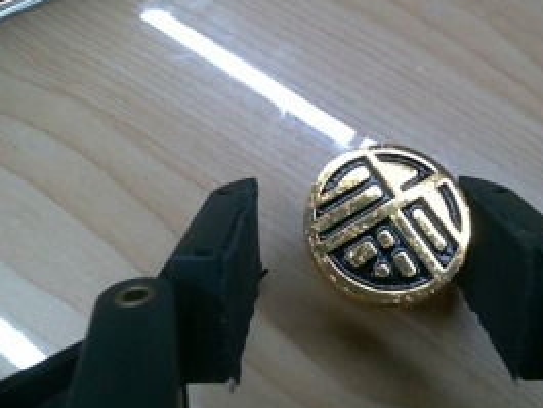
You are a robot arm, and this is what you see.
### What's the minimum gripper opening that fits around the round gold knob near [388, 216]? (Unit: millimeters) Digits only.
29

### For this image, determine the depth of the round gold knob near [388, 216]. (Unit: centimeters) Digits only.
8.0

